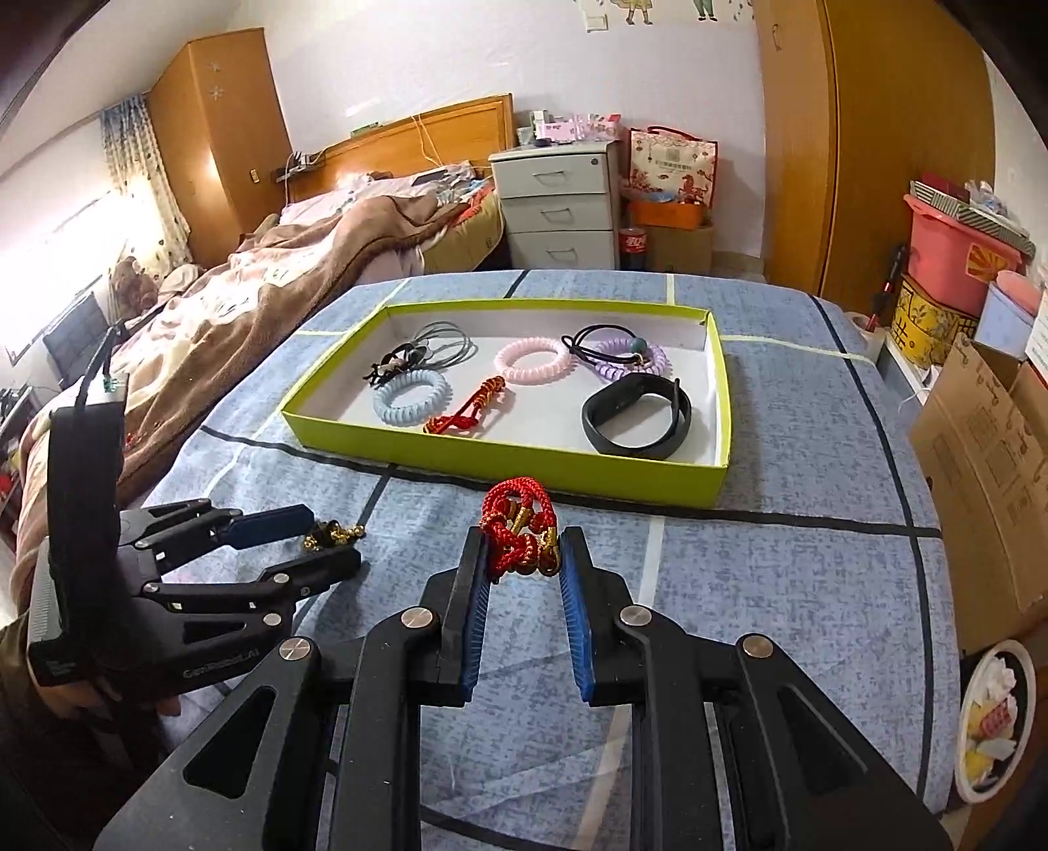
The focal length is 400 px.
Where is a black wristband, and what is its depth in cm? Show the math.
Location: (623, 394)
Opposite edges: (582, 409), (690, 420)
Span in the image = √((690 − 582)² + (420 − 409)²) = 109 px
Real span ≈ 6.0 cm
Distance from the camera = focal length × real span ÷ span in the image = 400 × 6.0 ÷ 109 = 22.0 cm
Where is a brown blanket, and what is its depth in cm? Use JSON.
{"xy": [213, 335], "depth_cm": 62.9}
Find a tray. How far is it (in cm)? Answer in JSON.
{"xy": [532, 433], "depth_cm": 23.7}
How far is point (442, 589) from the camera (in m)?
0.089
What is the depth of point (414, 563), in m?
0.185
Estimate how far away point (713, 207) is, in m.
1.357
